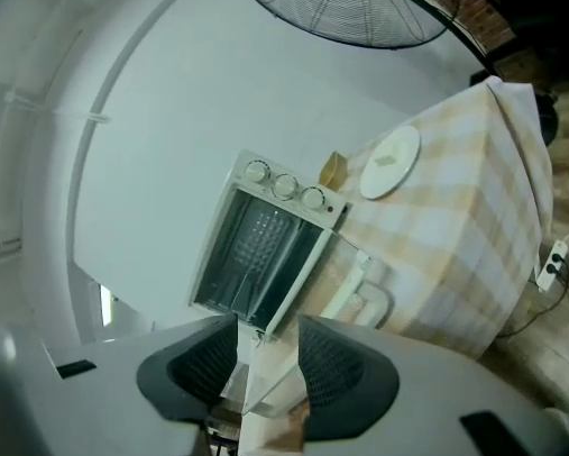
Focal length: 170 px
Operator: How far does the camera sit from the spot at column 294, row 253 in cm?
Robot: Approximately 37.9 centimeters.
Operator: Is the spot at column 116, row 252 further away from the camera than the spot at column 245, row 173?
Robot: Yep.
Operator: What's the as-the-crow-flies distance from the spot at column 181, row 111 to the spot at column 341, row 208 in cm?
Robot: Approximately 78.9 centimeters.
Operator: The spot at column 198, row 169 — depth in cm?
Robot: Approximately 64.6 centimeters.
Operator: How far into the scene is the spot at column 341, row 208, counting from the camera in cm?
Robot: Approximately 34.5 centimeters.
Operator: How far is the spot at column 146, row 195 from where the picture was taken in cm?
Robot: Approximately 64.6 centimeters.
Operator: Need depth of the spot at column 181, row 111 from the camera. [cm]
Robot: Approximately 59.5 centimeters.
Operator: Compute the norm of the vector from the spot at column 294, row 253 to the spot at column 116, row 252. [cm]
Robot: Approximately 100.4 centimeters.
